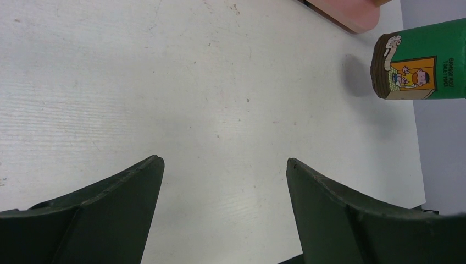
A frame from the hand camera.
L/R of the held green roll at x=420, y=59 w.r.t. gripper: right
TCP to the held green roll at x=420, y=59 along tool axis (cm): 22.2
